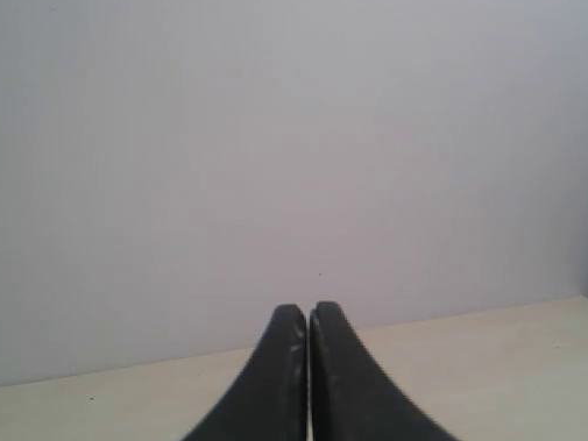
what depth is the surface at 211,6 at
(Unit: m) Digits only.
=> 0.578
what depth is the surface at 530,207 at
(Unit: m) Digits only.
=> 0.710
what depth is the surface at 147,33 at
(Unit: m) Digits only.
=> 0.582
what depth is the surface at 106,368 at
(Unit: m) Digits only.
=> 0.701
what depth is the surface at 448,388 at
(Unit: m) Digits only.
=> 0.599
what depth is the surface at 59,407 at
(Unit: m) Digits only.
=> 0.625
